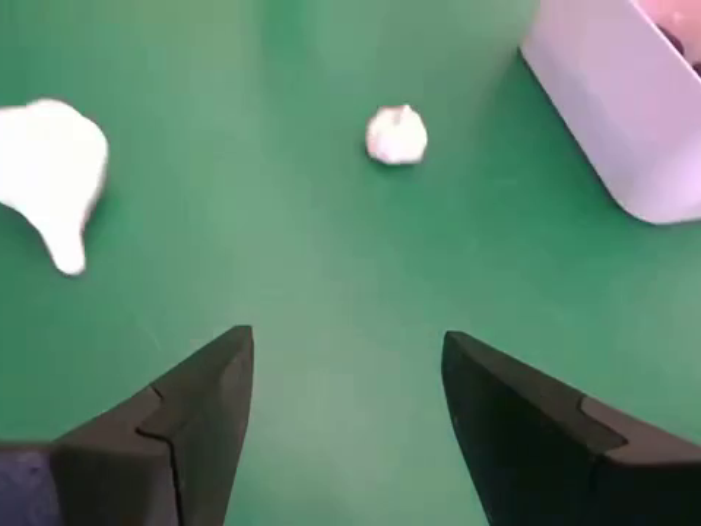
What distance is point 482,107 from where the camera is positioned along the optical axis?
32.9 centimetres

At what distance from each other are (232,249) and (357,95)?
14.1 cm

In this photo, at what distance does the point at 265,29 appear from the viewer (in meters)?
0.33

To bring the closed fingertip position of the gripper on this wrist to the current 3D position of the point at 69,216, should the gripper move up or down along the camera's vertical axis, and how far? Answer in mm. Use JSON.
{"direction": "up", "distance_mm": 41}

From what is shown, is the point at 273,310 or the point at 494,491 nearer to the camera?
the point at 494,491

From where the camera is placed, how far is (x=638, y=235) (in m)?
0.30

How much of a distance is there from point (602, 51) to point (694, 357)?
0.18 m

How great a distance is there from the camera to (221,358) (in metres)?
0.08

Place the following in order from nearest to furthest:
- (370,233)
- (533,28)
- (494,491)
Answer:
1. (494,491)
2. (370,233)
3. (533,28)

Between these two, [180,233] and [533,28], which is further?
[533,28]

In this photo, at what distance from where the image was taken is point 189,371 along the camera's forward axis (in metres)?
0.08

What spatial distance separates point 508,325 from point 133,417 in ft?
0.72

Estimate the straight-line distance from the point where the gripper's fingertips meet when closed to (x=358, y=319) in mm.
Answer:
125

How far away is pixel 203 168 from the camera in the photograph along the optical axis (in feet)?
0.86

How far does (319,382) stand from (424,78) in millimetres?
226

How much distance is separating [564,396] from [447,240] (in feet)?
0.64

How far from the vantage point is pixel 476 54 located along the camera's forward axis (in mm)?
356

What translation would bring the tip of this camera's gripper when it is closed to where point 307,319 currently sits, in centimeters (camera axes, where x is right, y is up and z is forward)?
(-2.2, -0.8, 12.0)

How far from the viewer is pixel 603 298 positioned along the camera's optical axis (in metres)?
0.27

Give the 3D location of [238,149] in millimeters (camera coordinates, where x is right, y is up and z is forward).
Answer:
(-66, 66, 273)

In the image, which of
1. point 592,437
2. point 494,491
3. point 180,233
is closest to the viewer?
point 592,437

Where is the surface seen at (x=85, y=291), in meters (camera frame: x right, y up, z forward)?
(-0.127, -0.014, 0.214)

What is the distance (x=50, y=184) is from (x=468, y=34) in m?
0.31

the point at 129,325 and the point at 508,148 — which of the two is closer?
the point at 129,325

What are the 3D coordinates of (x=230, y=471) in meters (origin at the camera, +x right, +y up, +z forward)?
(-0.022, -0.037, 0.083)

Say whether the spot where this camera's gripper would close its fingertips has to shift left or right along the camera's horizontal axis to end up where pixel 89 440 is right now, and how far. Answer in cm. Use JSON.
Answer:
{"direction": "left", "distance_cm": 3.2}

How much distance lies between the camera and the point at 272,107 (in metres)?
0.29
